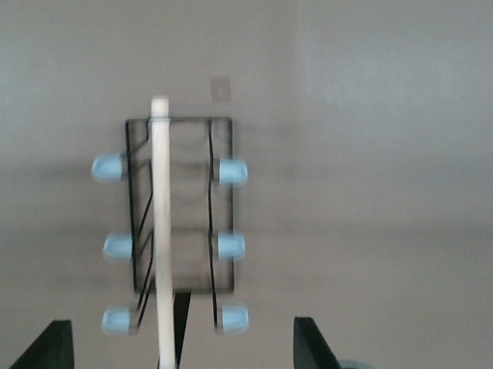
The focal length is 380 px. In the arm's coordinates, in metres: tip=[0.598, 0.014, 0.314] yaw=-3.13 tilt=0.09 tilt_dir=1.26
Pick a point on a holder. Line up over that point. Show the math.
Holder: at (224, 132)
Going straight down, the gripper lands at: (207, 189)
Gap right in the picture ~ 0.022 m
Gap up in the picture ~ 0.071 m
Picture right, in the arm's axes = (cos(yaw), sin(yaw)) = (cos(-3.13), sin(-3.13)) = (-1.000, -0.012)
Picture up, in the arm's axes = (-sin(yaw), cos(yaw)) = (0.012, -1.000)
Move = gap right * picture right + gap up * picture up = 0.022 * (-1.000, -0.012) + 0.071 * (0.012, -1.000) = (-0.021, -0.071) m
Target = tip + move = (0.598, 0.014) + (-0.021, -0.071) = (0.577, -0.057) m
Length of the move = sqrt((-0.021)**2 + (-0.071)**2) = 0.074 m
Lined up before the move (within 0.02 m)? 0.074 >= 0.02, so no
